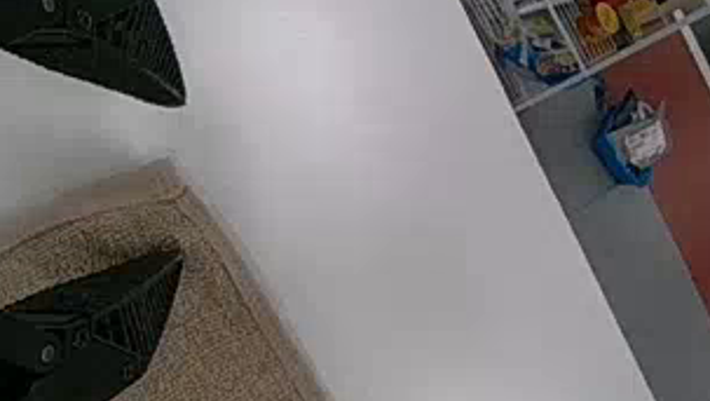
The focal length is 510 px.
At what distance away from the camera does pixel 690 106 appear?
2136mm

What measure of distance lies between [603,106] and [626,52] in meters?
0.718

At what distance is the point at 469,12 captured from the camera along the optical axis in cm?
139.0

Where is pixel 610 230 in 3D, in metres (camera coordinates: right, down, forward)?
(0.834, 0.099, 1.642)

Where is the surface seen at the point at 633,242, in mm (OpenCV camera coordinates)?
(939, 142, 1692)

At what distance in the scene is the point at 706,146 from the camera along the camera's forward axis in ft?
6.957

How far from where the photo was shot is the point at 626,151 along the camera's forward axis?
1.660 meters

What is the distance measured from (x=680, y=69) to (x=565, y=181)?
1104 mm

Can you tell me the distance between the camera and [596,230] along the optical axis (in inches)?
63.25

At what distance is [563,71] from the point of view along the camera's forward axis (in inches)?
49.04

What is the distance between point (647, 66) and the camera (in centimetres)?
203.6

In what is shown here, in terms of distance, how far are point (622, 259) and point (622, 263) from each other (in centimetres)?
1.6

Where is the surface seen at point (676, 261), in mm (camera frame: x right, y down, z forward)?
(1147, 218, 1792)

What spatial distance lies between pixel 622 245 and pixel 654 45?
1018 mm

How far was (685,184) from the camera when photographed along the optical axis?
1953mm

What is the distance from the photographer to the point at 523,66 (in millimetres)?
1292
